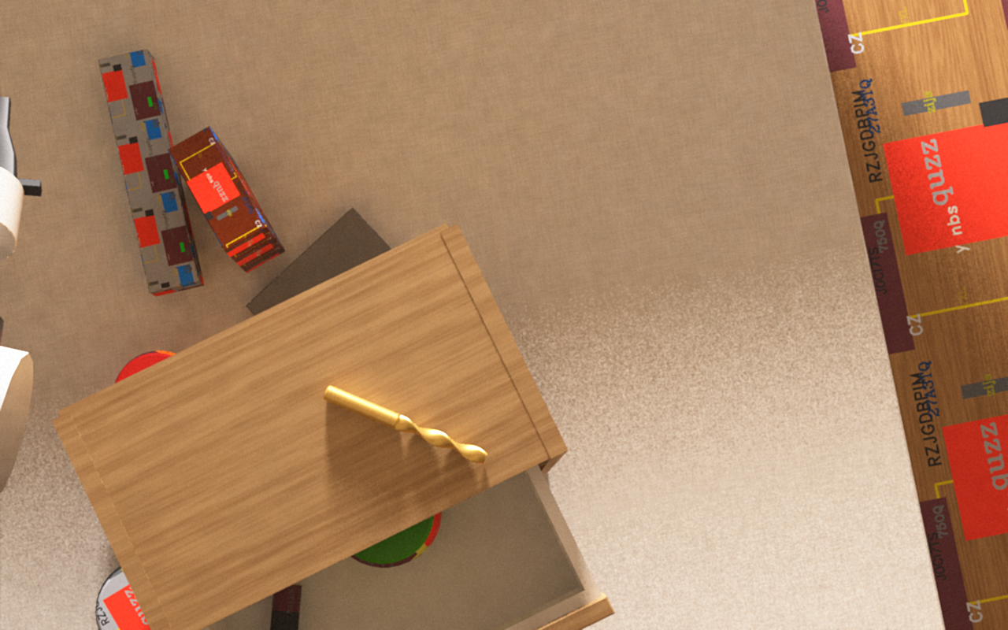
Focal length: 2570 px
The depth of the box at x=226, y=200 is 2.1 meters.
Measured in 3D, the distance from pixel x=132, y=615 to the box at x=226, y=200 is 0.3 meters.
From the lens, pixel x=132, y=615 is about 2.1 meters away.
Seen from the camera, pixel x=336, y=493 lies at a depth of 1.6 meters.
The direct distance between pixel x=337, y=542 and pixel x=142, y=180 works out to 0.7 meters.
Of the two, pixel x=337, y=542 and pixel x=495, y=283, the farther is pixel x=495, y=283.
